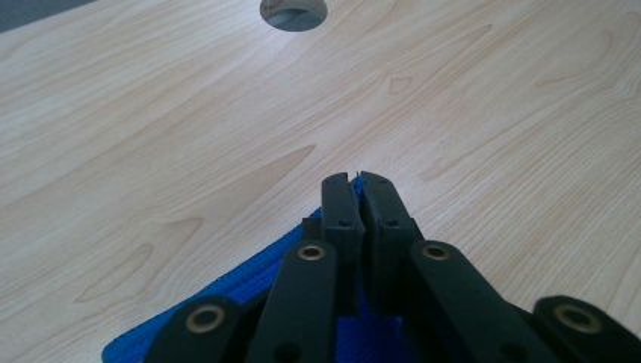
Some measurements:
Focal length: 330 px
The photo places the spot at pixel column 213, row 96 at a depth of 0.198 metres.
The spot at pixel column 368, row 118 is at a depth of 0.198 metres.
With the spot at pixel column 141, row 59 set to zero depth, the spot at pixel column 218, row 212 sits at -0.043 metres.
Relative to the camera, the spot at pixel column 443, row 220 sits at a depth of 0.171 metres.
